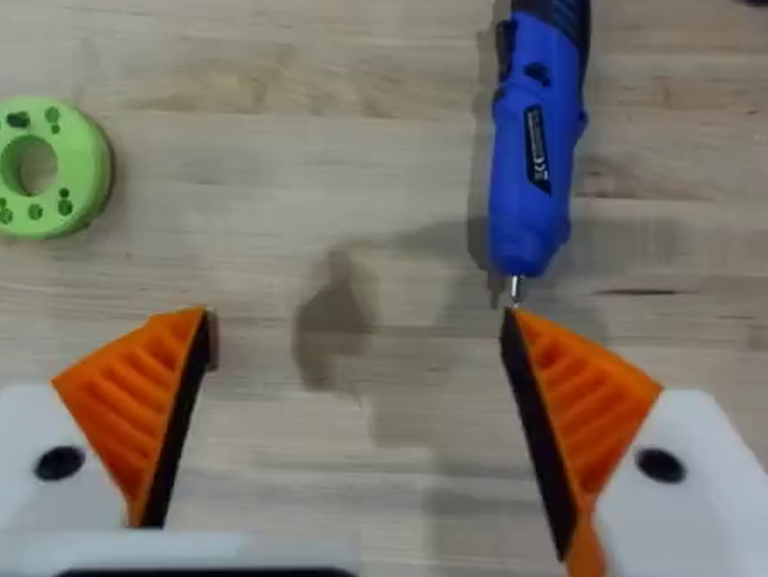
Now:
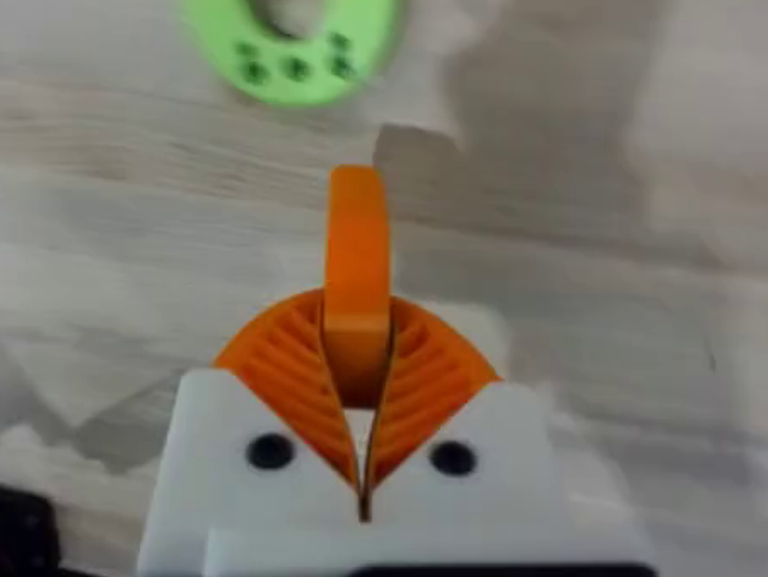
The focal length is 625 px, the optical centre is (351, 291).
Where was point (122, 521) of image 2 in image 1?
out of view
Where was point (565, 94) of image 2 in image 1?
[226, 220]
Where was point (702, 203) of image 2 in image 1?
[331, 285]
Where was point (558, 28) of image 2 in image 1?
[213, 179]
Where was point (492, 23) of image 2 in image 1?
[170, 178]
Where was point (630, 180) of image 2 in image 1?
[280, 273]
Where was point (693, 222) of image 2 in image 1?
[329, 299]
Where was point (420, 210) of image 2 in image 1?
[139, 311]
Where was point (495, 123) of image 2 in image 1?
[183, 243]
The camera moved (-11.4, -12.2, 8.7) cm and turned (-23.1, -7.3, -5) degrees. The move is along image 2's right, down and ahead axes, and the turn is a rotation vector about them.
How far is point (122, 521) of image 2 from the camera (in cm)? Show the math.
Same point in image 1: out of view, so can't triangulate
Depth by eye ≈ 43.7 cm
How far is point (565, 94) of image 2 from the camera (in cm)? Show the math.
Same point in image 1: (226, 220)
Lens distortion: small
With the camera's turn undone = (226, 220) rotated by (23.1, 7.3, 5) degrees = (316, -69)
Parallax in x = 316 - 565 = -249 px
Pixels from centre = 316 - 351 = -35 px
Depth = (focal length * move right - pixels from centre * move ahead) / parallax = (625 * (-11.4) - (-35) * 8.7) / (-249) = (-7125 - (-304.5)) / (-249) = -6820.5 / (-249) = 27.4 cm
